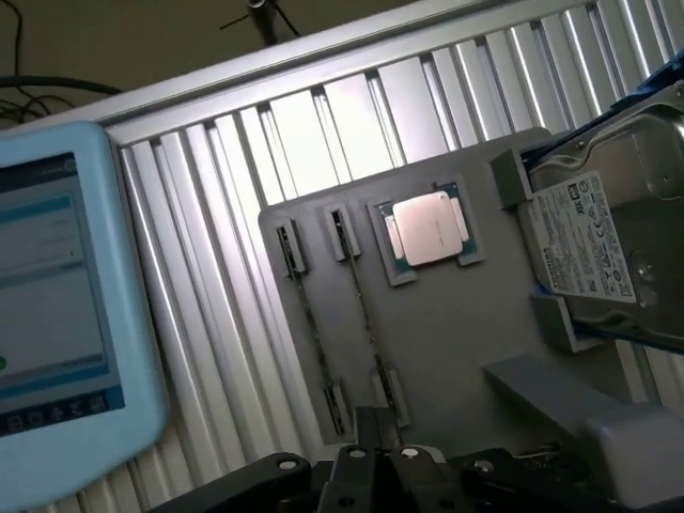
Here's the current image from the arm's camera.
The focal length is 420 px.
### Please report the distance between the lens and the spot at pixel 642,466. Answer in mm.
about 142 mm

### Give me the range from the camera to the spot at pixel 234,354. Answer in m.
about 0.292 m

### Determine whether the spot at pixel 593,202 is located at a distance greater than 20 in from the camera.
no

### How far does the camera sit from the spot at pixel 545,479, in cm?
about 9.5 cm

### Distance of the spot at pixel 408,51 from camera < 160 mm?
no

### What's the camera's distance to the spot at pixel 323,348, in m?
about 0.283 m

